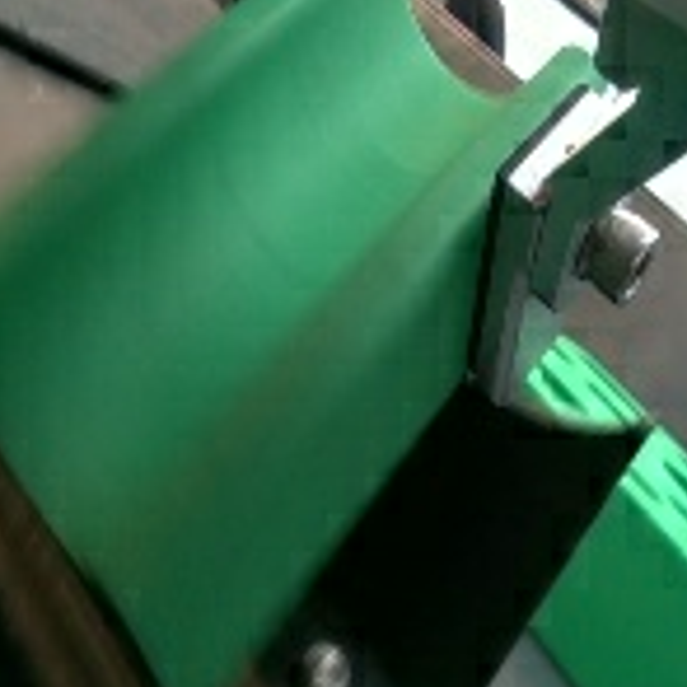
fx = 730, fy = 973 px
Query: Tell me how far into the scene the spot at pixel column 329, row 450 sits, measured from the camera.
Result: 0.101 meters
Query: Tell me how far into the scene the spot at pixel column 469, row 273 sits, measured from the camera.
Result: 0.113 meters
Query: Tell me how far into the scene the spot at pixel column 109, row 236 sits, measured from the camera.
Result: 0.108 meters
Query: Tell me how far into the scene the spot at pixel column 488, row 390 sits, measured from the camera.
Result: 0.124 meters
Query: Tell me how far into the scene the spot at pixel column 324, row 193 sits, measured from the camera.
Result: 0.123 meters
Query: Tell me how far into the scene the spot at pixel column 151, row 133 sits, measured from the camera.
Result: 0.112 meters
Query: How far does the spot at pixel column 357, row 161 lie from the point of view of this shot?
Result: 0.128 meters
